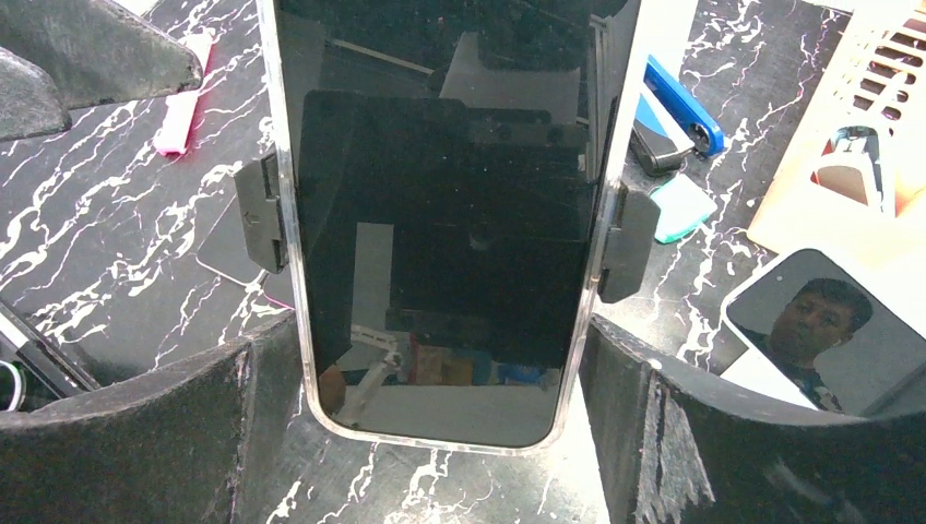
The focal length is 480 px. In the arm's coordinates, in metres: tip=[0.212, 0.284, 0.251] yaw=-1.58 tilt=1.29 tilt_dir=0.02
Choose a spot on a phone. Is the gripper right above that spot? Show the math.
Phone: at (451, 188)
Spot straight below the gripper: (438, 322)
Error right in the image ≈ 0.010 m
Error up in the image ≈ 0.015 m
Image right, in the arm's axes = (cos(yaw), sin(yaw)) = (cos(-1.58), sin(-1.58)) = (-0.009, -1.000)
Image up, in the arm's axes = (-sin(yaw), cos(yaw)) = (1.000, -0.009)
Move = error right · image right + error up · image up = 0.010 · (-0.009, -1.000) + 0.015 · (1.000, -0.009) = (0.015, -0.010) m
Target = tip + move = (0.212, 0.284) + (0.015, -0.010) = (0.227, 0.274) m
Length of the move = √(0.015² + (-0.010)²) = 0.018 m
Lined up (within 0.02 m)? 0.018 < 0.02, so yes
